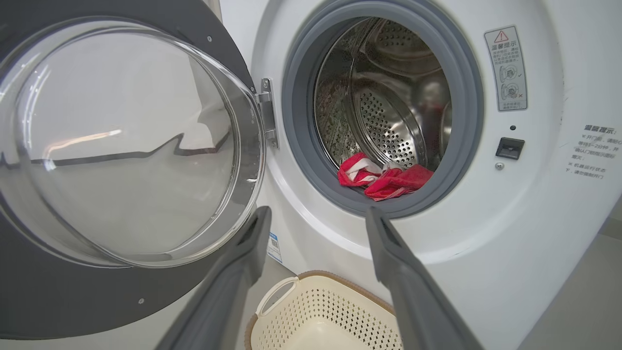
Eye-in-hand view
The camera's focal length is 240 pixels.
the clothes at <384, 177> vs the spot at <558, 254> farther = clothes at <384, 177>
